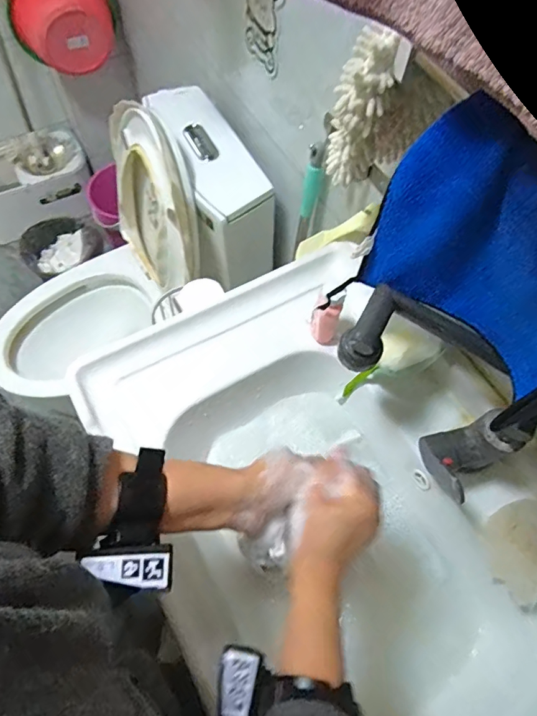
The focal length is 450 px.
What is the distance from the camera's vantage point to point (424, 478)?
589 millimetres

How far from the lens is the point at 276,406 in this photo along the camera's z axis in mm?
674

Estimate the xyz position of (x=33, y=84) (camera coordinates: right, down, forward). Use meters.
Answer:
(-0.767, -0.895, 1.458)

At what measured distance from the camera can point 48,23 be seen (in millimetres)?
1174

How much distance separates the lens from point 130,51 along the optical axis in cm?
128.0

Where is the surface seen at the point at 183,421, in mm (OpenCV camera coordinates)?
(-115, 86, 601)

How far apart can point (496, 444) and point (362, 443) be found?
214 mm

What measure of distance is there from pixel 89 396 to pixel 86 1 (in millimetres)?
1150

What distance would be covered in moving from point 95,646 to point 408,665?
460mm

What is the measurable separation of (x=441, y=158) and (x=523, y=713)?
56.6 cm

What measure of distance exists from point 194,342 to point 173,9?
0.96m

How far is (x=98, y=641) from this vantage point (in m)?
0.23

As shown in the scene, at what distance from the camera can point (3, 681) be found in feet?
0.57

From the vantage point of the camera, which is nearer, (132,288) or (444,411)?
(444,411)

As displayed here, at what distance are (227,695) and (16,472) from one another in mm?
222

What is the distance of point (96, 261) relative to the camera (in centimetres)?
121.6

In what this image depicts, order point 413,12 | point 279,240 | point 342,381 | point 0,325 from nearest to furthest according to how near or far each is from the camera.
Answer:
point 413,12 → point 342,381 → point 279,240 → point 0,325

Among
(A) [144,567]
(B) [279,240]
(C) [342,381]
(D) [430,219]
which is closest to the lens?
(A) [144,567]

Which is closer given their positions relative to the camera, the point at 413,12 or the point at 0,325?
the point at 413,12

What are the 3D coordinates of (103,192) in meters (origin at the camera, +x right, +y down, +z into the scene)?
(-0.591, -0.594, 1.599)

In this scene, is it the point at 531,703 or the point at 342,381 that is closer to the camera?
the point at 531,703

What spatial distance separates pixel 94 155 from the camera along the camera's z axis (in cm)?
158.5

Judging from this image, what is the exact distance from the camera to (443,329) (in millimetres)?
442
